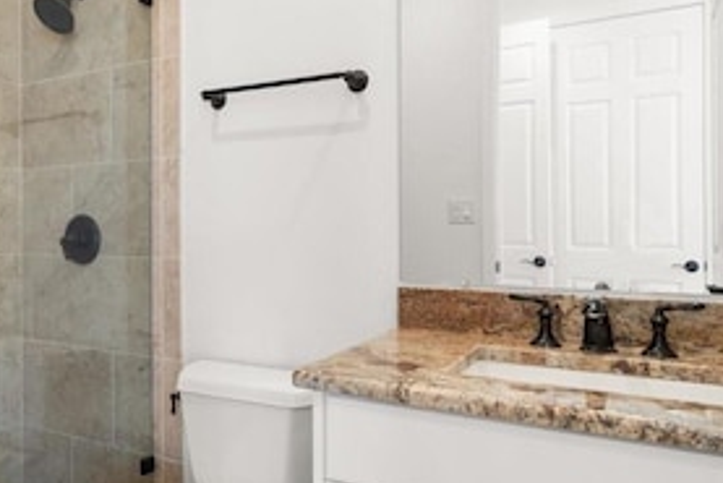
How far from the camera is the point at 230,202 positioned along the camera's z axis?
1746 mm

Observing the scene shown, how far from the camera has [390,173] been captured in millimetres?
1576

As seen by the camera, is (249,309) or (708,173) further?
(249,309)

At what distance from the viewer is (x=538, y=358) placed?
1.30 meters

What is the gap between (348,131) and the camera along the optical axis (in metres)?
1.61

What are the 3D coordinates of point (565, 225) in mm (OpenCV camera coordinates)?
(436, -35, 1439)

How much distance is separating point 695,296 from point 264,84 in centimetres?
112

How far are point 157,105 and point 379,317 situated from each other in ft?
3.19

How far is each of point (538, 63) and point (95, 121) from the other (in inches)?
49.3

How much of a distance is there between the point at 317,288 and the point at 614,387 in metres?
0.77

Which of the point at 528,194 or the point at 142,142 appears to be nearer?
the point at 528,194

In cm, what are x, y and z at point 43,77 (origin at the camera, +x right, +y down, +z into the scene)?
(-95, -48, 165)

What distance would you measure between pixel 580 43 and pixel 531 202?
1.18 feet

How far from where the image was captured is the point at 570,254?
56.4 inches

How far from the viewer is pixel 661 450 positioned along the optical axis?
0.87 metres

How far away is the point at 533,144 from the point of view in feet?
4.78

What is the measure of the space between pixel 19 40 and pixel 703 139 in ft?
5.57

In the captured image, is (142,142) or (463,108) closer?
(463,108)

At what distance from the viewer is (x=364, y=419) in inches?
40.3

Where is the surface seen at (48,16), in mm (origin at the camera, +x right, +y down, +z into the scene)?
(-919, -652, 1630)

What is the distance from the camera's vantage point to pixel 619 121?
1393 millimetres
